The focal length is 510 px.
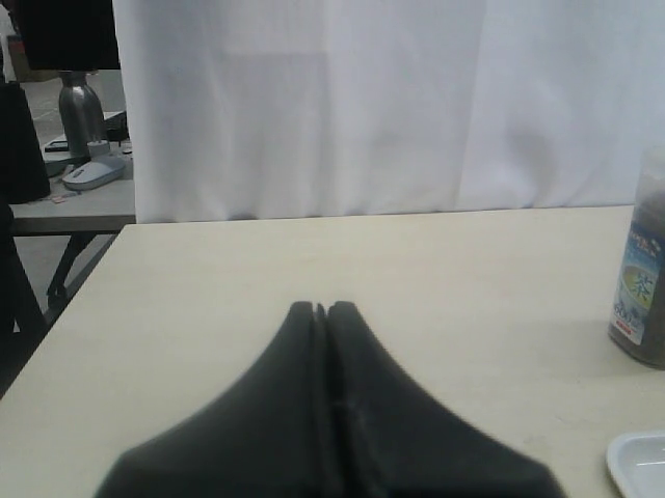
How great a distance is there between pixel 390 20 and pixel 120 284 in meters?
0.432

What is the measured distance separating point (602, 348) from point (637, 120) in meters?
0.368

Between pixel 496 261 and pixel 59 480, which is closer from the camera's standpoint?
pixel 59 480

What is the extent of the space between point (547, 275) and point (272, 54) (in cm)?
40.5

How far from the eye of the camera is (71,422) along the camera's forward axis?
1.271 feet

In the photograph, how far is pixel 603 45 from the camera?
2.059 ft

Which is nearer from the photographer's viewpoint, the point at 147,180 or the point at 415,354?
the point at 415,354

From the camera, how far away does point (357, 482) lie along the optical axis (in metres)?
0.058

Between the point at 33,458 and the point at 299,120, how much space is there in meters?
0.449

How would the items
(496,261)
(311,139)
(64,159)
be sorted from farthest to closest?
(64,159), (311,139), (496,261)

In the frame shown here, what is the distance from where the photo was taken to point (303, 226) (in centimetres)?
69.6

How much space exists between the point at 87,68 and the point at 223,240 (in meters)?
0.548

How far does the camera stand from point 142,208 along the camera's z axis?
0.703 meters

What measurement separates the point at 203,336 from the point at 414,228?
321 mm

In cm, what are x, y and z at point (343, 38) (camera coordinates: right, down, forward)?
(1.5, -22.2, 60.9)

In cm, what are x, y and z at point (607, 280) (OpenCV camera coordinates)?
(29.5, 5.8, 55.1)

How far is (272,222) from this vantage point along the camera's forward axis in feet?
2.329

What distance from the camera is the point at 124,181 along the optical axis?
0.951 meters

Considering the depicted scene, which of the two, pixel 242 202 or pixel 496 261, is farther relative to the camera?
pixel 242 202

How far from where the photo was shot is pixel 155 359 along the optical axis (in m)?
0.452

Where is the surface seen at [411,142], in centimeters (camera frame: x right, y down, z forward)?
(10.7, -11.0, 67.3)

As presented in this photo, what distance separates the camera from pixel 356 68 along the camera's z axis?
0.626 metres

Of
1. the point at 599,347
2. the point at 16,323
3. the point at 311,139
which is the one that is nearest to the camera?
the point at 599,347
